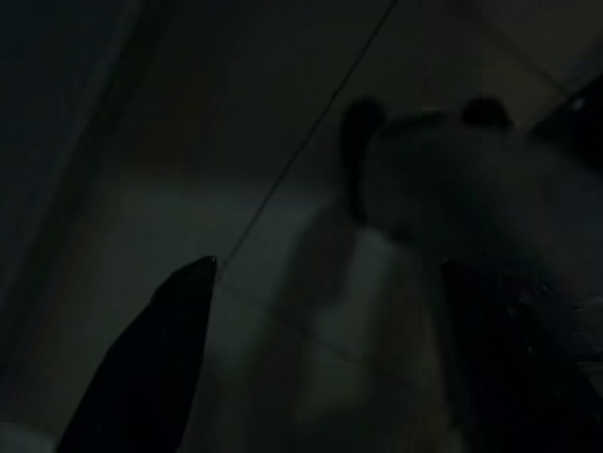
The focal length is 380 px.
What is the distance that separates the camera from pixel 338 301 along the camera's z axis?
2.147 feet

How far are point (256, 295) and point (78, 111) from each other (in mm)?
381

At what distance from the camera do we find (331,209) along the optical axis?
60.0cm

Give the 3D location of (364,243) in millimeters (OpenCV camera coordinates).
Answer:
(104, 27, 618)

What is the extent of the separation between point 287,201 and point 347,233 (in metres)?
0.109

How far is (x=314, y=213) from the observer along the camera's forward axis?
23.70 inches

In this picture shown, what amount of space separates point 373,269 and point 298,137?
0.249 m

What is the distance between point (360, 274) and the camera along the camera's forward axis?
2.086 ft

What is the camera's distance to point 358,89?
54.1 cm

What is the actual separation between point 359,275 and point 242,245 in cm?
20.1

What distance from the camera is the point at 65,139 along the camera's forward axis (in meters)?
0.485

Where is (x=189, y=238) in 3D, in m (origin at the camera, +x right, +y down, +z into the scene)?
(-0.179, 0.017, 0.614)

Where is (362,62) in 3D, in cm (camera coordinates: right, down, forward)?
(8.7, -23.2, 53.0)

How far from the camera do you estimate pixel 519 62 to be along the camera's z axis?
542 mm

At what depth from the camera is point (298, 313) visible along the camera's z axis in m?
0.660

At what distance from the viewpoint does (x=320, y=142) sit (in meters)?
0.569

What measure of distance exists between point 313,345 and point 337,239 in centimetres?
21.5

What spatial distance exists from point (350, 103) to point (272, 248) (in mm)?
259
